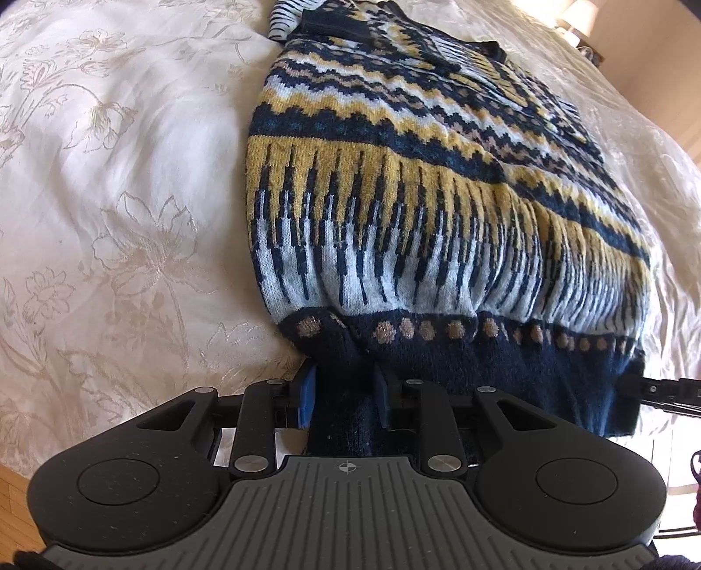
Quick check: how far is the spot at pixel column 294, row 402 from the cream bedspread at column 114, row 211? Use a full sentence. Going straight from the spot at pixel column 294, row 402 to the cream bedspread at column 114, row 211 covers 0.123 m.
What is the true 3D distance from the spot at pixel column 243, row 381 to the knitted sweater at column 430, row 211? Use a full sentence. Measured point to point, the spot at pixel column 243, row 381 and the knitted sweater at column 430, row 211 are 0.119 m apart.
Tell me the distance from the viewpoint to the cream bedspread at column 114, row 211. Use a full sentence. The cream bedspread at column 114, row 211 is at a depth of 0.124 m.
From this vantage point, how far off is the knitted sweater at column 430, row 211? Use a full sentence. Judging by eye, the knitted sweater at column 430, row 211 is 0.156 m from the camera.
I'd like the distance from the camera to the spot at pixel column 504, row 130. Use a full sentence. The z-distance from the camera to the spot at pixel column 504, row 130 is 0.227 m.
